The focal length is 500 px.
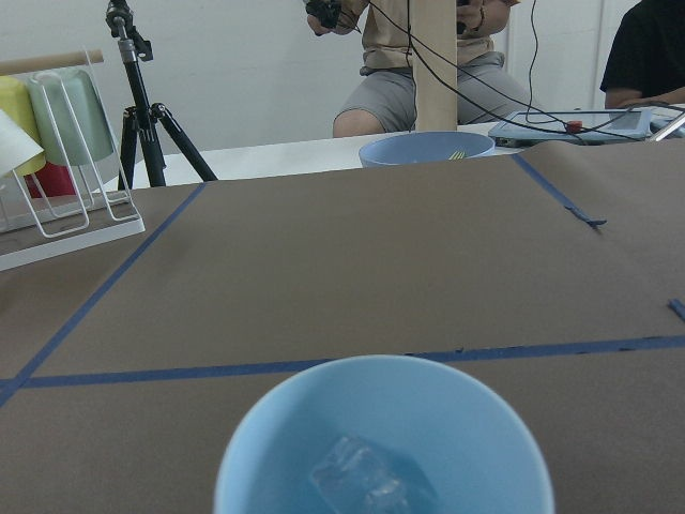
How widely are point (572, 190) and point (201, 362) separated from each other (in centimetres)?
38.9

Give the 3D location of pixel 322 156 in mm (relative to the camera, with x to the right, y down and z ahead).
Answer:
(-46, -233, 1125)

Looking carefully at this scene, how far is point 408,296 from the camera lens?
346mm

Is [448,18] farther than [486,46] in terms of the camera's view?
No

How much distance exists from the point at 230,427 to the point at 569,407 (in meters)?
0.166

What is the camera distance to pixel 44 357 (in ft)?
1.066

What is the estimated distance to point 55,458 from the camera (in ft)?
0.799

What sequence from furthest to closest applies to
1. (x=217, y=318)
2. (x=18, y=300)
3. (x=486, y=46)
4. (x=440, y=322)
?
1. (x=486, y=46)
2. (x=18, y=300)
3. (x=217, y=318)
4. (x=440, y=322)

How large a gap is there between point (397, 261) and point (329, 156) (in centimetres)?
76.4

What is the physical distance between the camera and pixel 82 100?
49.2 centimetres

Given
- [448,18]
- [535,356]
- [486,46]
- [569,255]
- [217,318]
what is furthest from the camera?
[486,46]

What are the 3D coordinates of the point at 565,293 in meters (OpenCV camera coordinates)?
(0.147, 0.022, 0.328)

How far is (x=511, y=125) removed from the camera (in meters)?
1.082

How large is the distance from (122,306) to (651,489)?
34.4 centimetres

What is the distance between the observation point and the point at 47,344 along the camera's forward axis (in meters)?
0.340

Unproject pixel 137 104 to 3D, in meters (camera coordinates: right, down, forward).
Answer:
(-0.319, -0.241, 0.771)

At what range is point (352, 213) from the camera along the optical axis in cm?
50.0

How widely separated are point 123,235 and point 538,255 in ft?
1.296

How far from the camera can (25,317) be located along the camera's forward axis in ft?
1.234

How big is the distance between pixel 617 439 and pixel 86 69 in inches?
22.46

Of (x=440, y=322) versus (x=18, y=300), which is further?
(x=18, y=300)

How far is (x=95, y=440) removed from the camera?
25.2cm

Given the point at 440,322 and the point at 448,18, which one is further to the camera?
the point at 448,18
